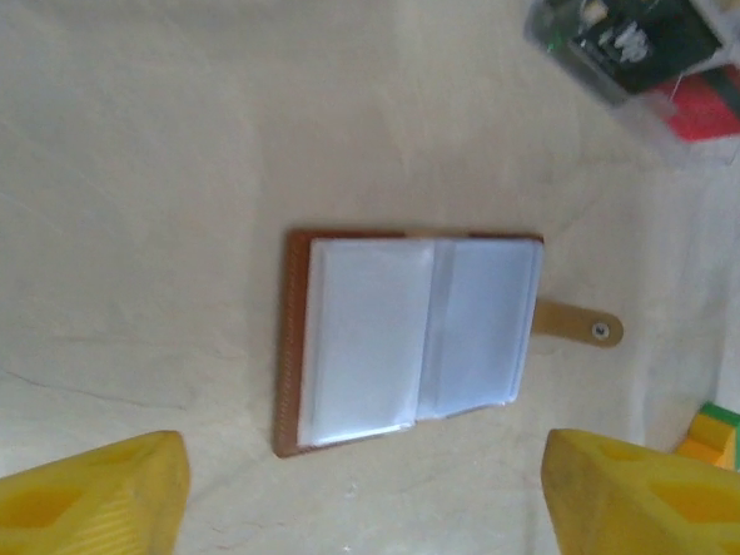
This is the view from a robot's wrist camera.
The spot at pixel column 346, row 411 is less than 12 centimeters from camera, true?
No.

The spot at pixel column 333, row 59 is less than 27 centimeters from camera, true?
Yes.

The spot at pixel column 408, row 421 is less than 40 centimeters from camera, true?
Yes.

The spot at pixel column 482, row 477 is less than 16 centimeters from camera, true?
No.

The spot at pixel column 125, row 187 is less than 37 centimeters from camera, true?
Yes.

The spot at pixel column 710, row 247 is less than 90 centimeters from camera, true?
Yes.

